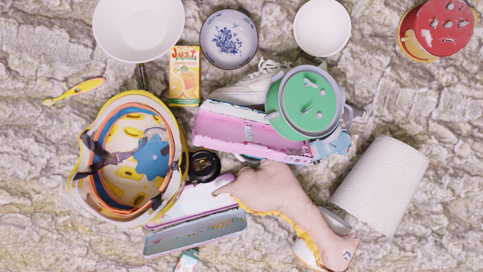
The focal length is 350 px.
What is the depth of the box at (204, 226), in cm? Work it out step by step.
Edges: (143, 248), (246, 218)
True span ≈ 21.9 cm
Span in the image = √((246 − 143)² + (248 − 218)²) = 107 px
Distance from the camera = focal length × true span ÷ span in the image = 350 × 21.9 ÷ 107 = 71.6 cm
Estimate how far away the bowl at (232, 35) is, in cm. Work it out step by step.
Edges: (228, 8), (228, 69)
True span ≈ 11.9 cm
Span in the image = 69 − 8 = 61 px
Distance from the camera = focal length × true span ÷ span in the image = 350 × 11.9 ÷ 61 = 68.3 cm
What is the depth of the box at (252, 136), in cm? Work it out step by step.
Edges: (194, 120), (309, 145)
True span ≈ 21.8 cm
Span in the image = √((309 − 194)² + (145 − 120)²) = 118 px
Distance from the camera = focal length × true span ÷ span in the image = 350 × 21.8 ÷ 118 = 64.7 cm
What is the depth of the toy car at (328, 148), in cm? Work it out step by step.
Edges: (312, 153), (351, 140)
True span ≈ 8.5 cm
Span in the image = √((351 − 312)² + (153 − 140)²) = 41 px
Distance from the camera = focal length × true span ÷ span in the image = 350 × 8.5 ÷ 41 = 72.6 cm
